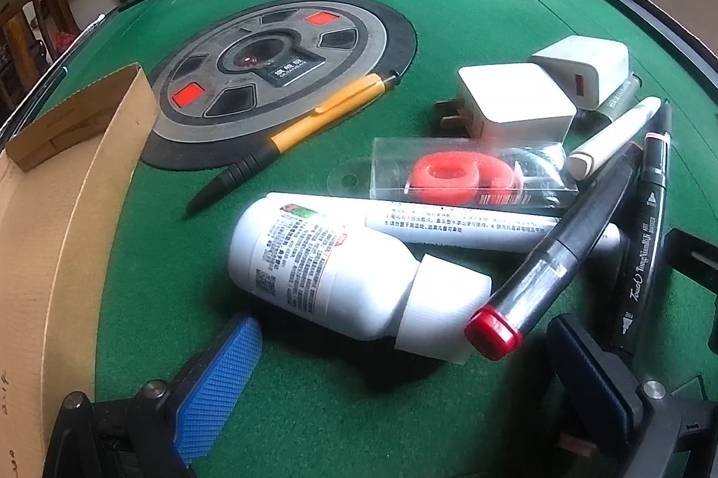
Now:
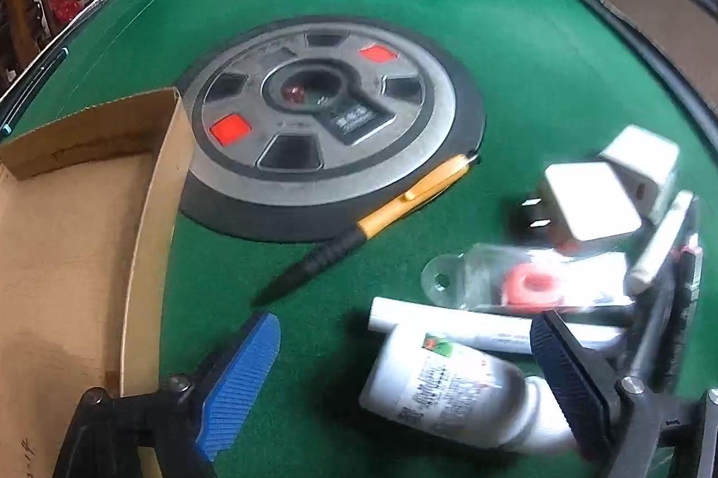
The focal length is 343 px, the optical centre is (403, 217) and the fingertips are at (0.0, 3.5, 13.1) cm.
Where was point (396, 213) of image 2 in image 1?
[308, 127]
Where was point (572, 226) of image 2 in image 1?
[485, 112]
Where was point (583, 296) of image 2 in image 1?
[506, 181]
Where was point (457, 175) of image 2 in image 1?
[370, 90]
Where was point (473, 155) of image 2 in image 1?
[393, 75]
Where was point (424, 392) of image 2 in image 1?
[272, 249]
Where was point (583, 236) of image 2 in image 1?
[498, 119]
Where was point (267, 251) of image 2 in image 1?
[201, 176]
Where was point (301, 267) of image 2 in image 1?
[219, 179]
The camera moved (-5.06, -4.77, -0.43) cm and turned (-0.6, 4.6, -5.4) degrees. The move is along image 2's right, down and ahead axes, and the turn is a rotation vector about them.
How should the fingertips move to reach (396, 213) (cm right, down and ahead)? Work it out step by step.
In image 1: (308, 127)
Lens distortion: small
With the camera's turn undone = (308, 127) rotated by (0.6, -4.6, 5.4) degrees = (287, 111)
Parallax in x = 287 − 396 = -109 px
Pixels from centre = 287 − 403 = -116 px
Depth = (focal length × move right − pixels from centre × move ahead) ÷ parallax = (343 × (-5.06) − (-116) × (-0.43)) ÷ (-109) = (-1735.58 − 49.88) ÷ (-109) = -1785.46 ÷ (-109) = 16.4 cm
Right of the camera = (x − centre x) × depth ÷ focal length = (396 − 403) × 16.4 ÷ 343 = -0.3 cm
Down from the camera = (y − centre y) × depth ÷ focal length = (213 − 217) × 16.4 ÷ 343 = -0.2 cm
Offset = (right, down, depth) − fingertips = (-0.3, -0.2, 16.4) − (0.0, 3.5, 13.1) = (-0.3, -3.7, 3.3) cm
Between the fingers? no
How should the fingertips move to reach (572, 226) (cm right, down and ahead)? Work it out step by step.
In image 1: (485, 112)
Lens distortion: significant, but it mostly cancels in the depth
With the camera's turn undone = (485, 112) rotated by (0.6, -4.6, 5.4) degrees = (466, 117)
Parallax in y = 117 − 226 = -109 px
Pixels from centre = 117 − 217 = -100 px
Depth = (focal length × move down − pixels from centre × move ahead) ÷ parallax = (343 × (-4.77) − (-100) × (-0.43)) ÷ (-109) = (-1636.11 − 43) ÷ (-109) = -1679.11 ÷ (-109) = 15.4 cm
Right of the camera ≈ 8.3 cm
Down from the camera ≈ 0.5 cm
Offset = (right, down, depth) − fingertips = (8.3, 0.5, 15.4) − (0.0, 3.5, 13.1) = (8.3, -3.0, 2.3) cm
Between the fingers? no
